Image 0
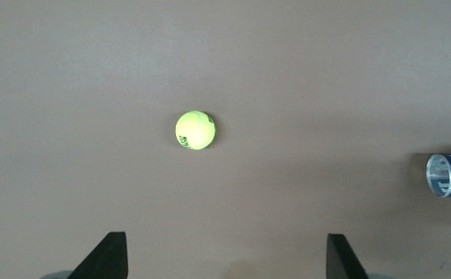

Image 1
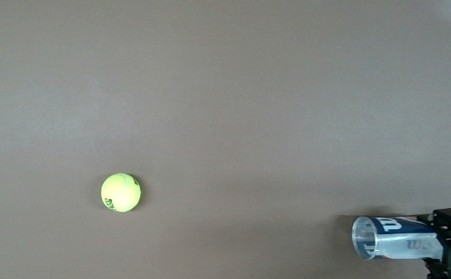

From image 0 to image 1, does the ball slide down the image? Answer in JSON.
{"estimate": "yes"}
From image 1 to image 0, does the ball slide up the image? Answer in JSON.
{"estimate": "yes"}
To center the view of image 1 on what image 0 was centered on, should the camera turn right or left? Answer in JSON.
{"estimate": "left"}
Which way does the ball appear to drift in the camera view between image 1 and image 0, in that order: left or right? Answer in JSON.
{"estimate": "right"}
